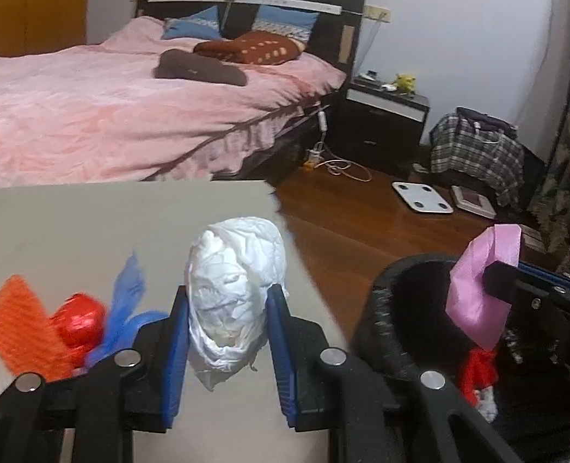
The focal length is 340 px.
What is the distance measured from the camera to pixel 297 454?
0.200 metres

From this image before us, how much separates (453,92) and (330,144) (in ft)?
3.009

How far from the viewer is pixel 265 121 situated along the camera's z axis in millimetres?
1189

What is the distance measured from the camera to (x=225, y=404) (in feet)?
0.734

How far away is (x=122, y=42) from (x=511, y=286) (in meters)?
2.536

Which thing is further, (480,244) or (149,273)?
(149,273)

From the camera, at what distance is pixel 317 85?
1566mm

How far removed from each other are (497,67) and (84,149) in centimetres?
225.5

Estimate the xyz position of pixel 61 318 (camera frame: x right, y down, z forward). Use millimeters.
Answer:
(-164, 69, 205)

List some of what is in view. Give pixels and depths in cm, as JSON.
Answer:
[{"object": "black nightstand", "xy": [384, 121], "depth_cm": 175.7}, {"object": "brown dotted cushion", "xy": [256, 49], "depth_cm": 150.0}, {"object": "bed", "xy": [98, 110], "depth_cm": 62.5}, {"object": "white scale", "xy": [422, 197], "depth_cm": 171.1}, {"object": "plaid bag", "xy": [477, 154], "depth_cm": 171.8}, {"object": "grey worktop", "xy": [55, 230], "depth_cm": 33.0}]

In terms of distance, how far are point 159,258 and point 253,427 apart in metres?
0.203

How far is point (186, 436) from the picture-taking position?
0.196 m

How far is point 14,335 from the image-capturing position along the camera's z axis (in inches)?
7.36

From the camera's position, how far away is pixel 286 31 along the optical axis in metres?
1.808

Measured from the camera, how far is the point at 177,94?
0.821 meters

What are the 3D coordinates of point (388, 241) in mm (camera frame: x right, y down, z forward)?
(431, 46, 1344)

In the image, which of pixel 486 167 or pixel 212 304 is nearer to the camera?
pixel 212 304

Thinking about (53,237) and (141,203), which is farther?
(141,203)
